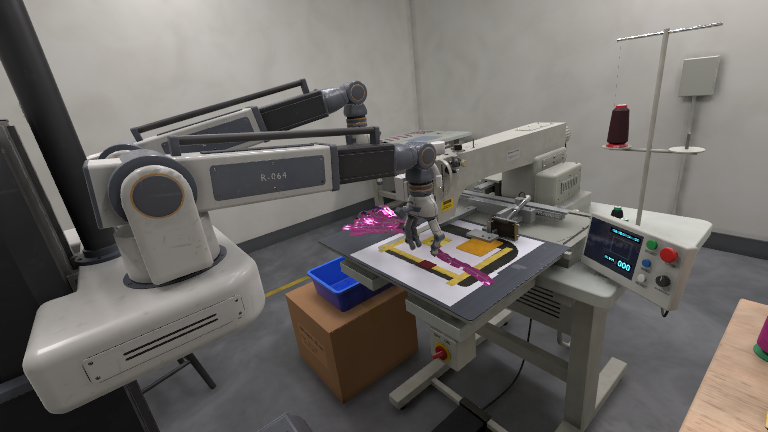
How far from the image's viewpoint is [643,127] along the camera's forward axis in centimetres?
247.9

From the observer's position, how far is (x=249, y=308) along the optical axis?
0.531 meters

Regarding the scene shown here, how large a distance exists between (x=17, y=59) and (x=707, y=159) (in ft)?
10.344

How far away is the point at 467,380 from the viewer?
157.6cm

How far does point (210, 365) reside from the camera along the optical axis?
185.3 centimetres

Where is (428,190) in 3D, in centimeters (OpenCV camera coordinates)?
(10.8, -6.2, 85.4)

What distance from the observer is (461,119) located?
12.035 ft

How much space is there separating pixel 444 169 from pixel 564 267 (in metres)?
0.440

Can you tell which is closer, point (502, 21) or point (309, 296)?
point (309, 296)

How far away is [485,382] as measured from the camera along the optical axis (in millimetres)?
1554

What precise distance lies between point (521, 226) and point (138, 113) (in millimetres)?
2660

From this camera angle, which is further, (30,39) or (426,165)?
(426,165)

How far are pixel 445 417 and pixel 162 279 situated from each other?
4.271 ft

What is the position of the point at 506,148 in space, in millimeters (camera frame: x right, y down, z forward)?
(405, -223, 1164)

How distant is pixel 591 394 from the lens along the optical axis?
1230 mm

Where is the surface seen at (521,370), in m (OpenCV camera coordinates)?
(0.623, 0.700, 1.594)

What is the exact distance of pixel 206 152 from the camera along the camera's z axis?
21.78 inches

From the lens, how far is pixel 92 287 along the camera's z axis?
0.524 metres

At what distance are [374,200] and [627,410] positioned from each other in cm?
295.7

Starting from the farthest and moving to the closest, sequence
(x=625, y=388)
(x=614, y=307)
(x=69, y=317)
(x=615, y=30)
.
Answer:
(x=615, y=30) → (x=614, y=307) → (x=625, y=388) → (x=69, y=317)

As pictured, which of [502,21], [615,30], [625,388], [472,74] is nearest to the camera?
[625,388]

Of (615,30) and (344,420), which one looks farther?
(615,30)

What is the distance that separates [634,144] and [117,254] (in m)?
3.047
